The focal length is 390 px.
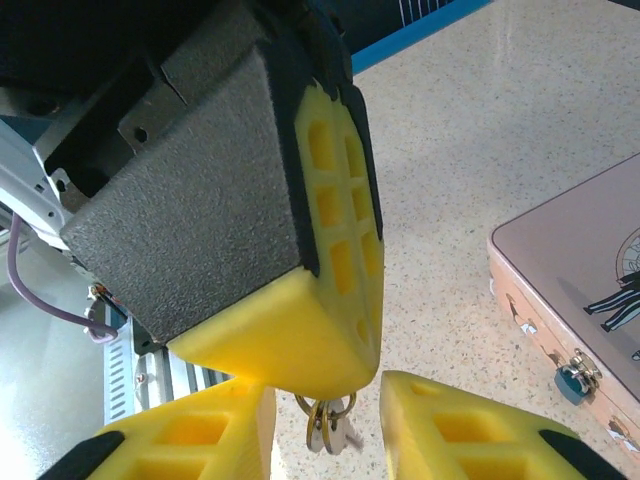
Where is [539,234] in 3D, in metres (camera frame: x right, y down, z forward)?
(0.177, -0.008, 0.316)

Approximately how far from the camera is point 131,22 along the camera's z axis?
6.5cm

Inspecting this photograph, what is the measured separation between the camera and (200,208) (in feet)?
0.206

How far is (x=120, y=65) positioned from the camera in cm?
7.1

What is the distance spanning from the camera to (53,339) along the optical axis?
0.549m

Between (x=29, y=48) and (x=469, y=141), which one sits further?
(x=469, y=141)

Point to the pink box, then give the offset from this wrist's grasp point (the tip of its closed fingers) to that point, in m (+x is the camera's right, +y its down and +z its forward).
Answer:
(530, 310), offset (0.169, 0.019, 0.223)

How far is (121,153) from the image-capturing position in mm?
82

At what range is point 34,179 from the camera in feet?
1.168

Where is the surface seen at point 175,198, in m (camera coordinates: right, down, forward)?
(-0.024, -0.007, 0.064)

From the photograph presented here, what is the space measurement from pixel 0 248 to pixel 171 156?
28.51 inches

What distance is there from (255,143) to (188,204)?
0.016 metres

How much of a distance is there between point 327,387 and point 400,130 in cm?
53.8

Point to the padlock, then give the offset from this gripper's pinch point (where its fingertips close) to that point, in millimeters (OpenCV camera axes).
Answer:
[571,380], offset (185, 67, 196)

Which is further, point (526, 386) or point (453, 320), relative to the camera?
point (453, 320)

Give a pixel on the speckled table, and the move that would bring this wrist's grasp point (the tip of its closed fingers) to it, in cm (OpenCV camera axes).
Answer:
[470, 130], offset (19.9, -18.7, 43.1)

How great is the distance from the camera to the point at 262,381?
3.14 inches

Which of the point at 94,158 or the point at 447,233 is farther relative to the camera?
the point at 447,233

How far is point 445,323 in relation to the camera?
1.269 ft

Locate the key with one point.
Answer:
[325, 428]
